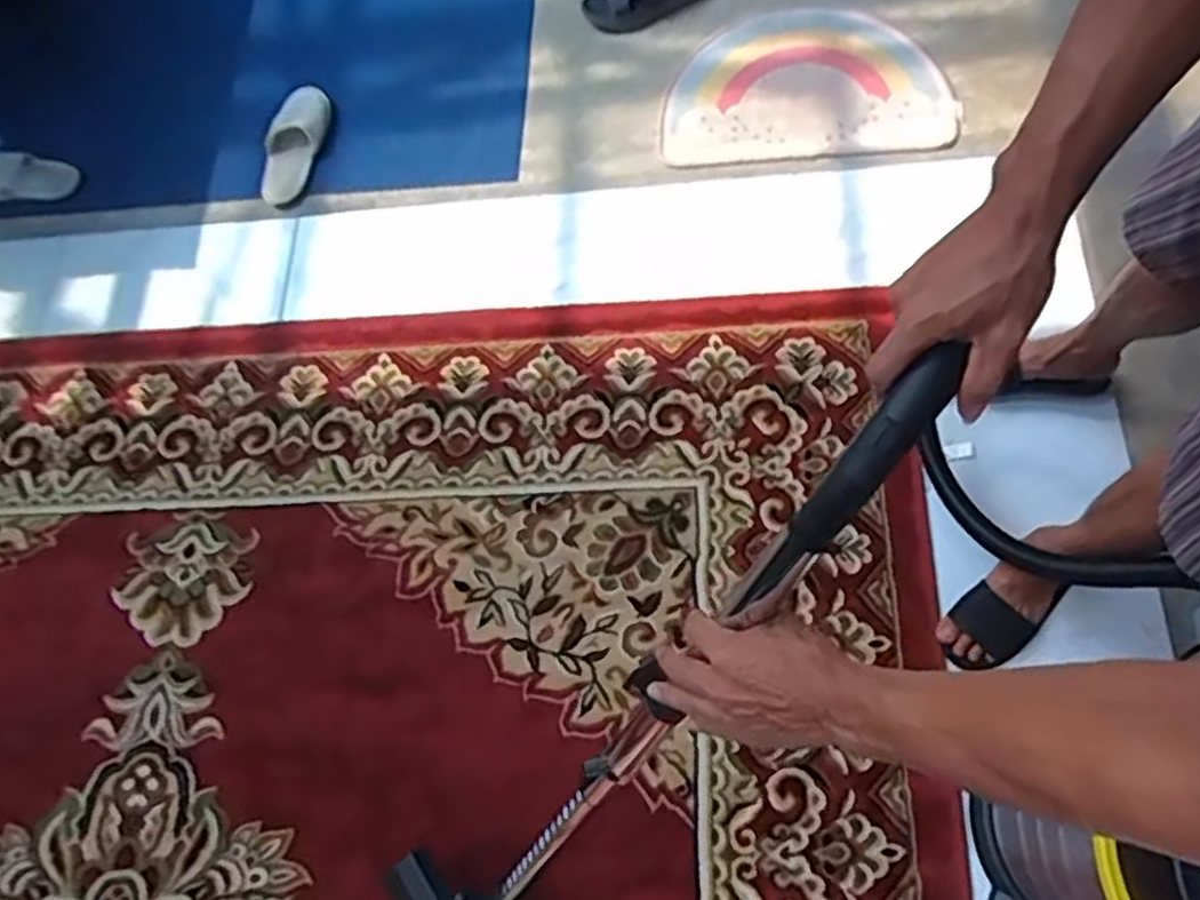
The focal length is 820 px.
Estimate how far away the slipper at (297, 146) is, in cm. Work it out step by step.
Opposite edges: (317, 86), (270, 205)
Actual size parallel to the image plane ~ 23.3 cm
Size in pixels = sqrt((317 - 270)**2 + (205 - 86)**2) = 128 px
Distance from the camera = focal length * actual size / size in pixels = 820 * 23.3 / 128 = 149.3 cm
